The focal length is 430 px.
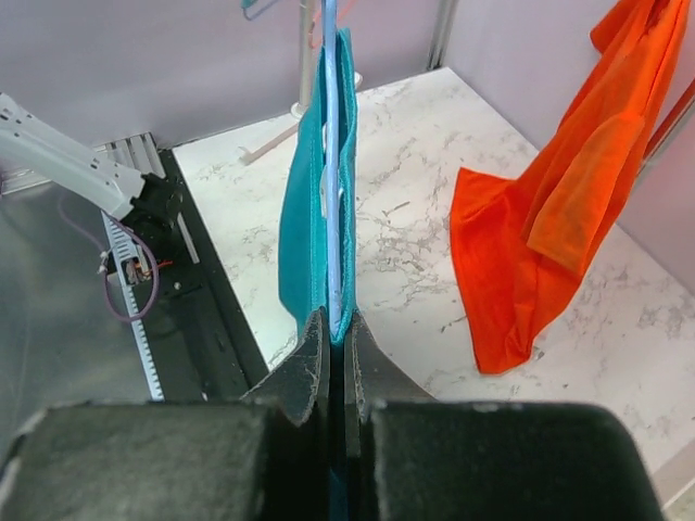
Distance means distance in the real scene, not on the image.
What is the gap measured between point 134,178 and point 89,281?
215mm

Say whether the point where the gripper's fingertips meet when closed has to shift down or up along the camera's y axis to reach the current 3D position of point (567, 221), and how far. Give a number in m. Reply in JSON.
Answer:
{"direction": "up", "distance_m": 0.059}

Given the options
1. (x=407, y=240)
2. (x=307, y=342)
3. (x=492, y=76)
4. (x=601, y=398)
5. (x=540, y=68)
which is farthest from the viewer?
(x=492, y=76)

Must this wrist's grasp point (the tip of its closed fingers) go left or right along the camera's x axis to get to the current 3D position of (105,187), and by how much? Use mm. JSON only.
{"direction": "left", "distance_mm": 321}

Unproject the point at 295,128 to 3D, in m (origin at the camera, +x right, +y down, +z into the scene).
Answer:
(-0.106, -0.285, 0.909)

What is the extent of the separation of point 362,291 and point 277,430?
2.208 feet

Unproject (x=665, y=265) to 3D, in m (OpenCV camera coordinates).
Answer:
(0.579, 0.007, 0.761)

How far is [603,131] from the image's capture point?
1.177ft

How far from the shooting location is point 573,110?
65.0cm

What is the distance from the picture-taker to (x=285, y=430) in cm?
4.1

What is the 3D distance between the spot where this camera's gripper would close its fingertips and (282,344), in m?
0.525

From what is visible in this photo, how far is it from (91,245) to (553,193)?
723 mm

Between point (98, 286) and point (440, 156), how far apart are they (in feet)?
2.260

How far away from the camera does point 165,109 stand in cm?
87.1

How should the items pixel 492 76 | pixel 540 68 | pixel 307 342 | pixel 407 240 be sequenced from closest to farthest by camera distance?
pixel 307 342
pixel 407 240
pixel 540 68
pixel 492 76

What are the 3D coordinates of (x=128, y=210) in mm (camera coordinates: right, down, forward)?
(-304, -72, 592)

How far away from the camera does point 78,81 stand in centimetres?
75.0

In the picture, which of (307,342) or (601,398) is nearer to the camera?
(307,342)

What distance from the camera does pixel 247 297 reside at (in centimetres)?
69.5

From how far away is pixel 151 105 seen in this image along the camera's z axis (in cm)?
85.0

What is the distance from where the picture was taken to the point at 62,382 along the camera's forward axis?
604 mm

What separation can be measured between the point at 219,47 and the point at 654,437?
98.5 centimetres

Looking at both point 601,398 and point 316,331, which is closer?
point 316,331

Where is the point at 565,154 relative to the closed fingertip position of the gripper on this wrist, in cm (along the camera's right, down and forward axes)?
(23.5, -13.4, 29.9)

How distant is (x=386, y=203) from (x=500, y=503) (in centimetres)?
79.8

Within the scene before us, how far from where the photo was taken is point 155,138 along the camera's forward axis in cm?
91.1

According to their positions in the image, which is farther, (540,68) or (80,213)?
(540,68)
